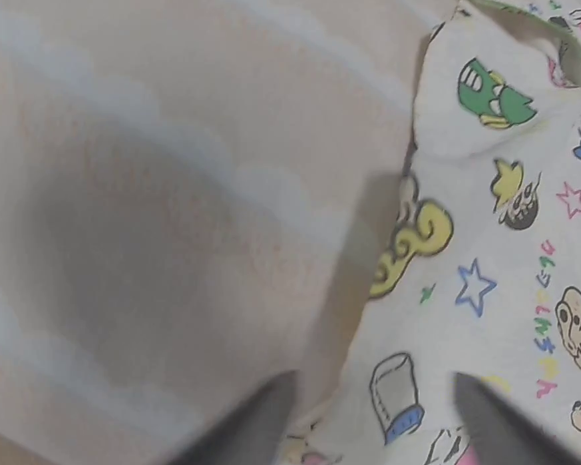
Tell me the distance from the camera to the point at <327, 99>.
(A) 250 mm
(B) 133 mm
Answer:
B
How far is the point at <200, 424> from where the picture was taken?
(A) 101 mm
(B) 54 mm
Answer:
A
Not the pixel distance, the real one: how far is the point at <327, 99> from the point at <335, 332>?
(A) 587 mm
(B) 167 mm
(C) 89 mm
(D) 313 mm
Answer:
C
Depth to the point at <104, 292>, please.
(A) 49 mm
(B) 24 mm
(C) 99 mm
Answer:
C
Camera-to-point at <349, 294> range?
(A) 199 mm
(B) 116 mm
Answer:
B
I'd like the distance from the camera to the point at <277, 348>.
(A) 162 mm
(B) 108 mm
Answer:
B
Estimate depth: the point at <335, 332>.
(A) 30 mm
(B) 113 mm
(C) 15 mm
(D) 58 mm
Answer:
B
